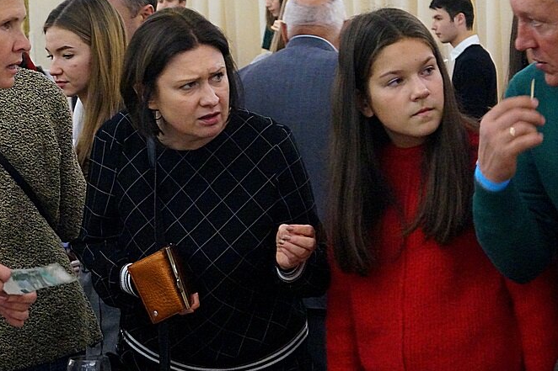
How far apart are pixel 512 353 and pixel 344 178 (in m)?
0.48

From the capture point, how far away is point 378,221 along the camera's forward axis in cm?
228

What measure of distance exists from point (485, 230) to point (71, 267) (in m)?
1.22

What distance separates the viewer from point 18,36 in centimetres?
213

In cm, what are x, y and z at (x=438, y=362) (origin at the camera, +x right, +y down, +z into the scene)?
(31, 34, 220)

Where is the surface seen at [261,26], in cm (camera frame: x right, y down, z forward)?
(-14, -127, 912)

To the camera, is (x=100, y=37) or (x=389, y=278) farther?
(x=100, y=37)

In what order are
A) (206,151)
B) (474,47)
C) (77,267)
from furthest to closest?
1. (474,47)
2. (77,267)
3. (206,151)

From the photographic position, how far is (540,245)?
210 cm

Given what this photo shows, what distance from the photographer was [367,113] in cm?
234

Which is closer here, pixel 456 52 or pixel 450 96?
pixel 450 96

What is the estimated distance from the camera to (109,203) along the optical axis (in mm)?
2617

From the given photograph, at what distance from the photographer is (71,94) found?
11.2 ft

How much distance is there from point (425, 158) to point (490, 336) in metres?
0.37

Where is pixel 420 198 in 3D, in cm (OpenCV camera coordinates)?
(28, 3, 226)

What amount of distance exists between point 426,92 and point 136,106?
0.72 metres

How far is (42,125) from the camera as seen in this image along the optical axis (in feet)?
8.94

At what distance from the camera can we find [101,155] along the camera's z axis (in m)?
2.66

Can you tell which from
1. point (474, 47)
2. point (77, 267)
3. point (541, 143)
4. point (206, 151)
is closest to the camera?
point (541, 143)

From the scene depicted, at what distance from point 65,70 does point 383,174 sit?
1.31 m

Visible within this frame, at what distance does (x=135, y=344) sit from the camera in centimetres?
263

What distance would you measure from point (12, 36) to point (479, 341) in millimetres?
1057

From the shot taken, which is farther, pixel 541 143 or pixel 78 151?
pixel 78 151
